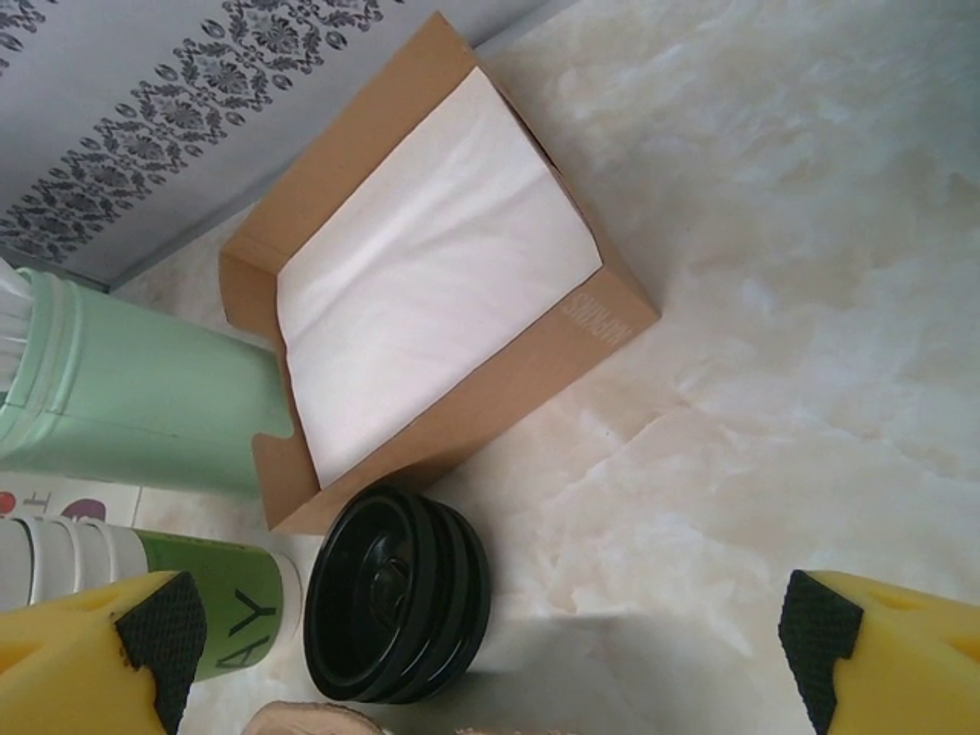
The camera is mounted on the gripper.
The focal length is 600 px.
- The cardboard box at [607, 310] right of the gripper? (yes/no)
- Yes.
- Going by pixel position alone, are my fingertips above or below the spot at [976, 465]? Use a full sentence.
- In the photo, the fingertips are below the spot at [976, 465].
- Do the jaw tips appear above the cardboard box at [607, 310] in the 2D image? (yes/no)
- No.
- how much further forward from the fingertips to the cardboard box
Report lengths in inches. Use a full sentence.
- Measured along the approach axis, the fingertips are short of the cardboard box by 6.3 in.
